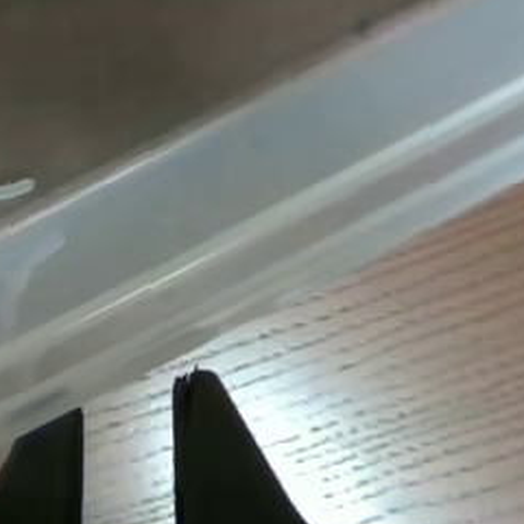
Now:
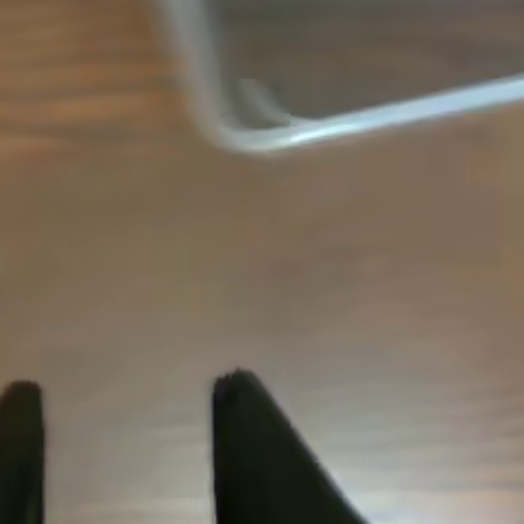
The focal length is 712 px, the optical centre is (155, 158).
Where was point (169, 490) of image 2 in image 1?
out of view
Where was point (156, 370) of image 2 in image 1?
out of view
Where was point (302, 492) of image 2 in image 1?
on the gripper
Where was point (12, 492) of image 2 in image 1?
on the gripper
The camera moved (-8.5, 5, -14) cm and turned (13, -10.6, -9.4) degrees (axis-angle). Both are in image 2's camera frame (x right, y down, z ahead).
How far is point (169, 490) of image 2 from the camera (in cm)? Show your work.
Same point in image 1: out of view, so can't triangulate
Estimated depth: about 30.2 cm
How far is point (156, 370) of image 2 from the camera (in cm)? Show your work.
Same point in image 1: out of view, so can't triangulate
Estimated depth: about 31.1 cm
